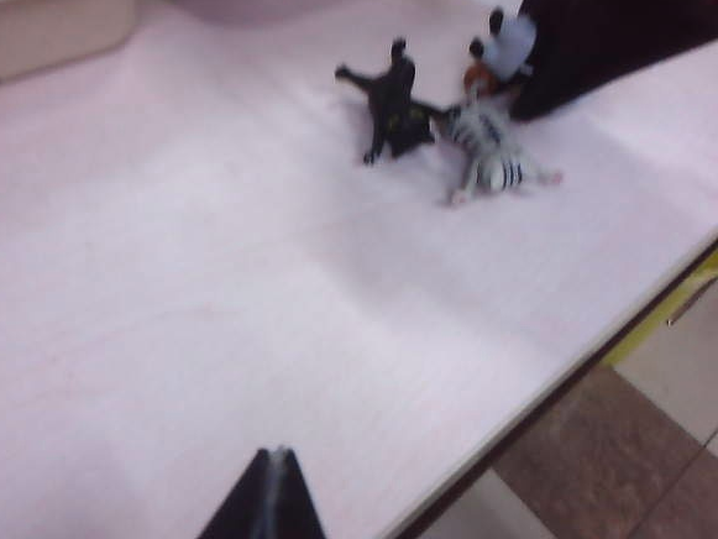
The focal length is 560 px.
the zebra doll offset from gripper (L/R): 73 millimeters right.
TCP to the zebra doll along tool axis: 142 millimeters.
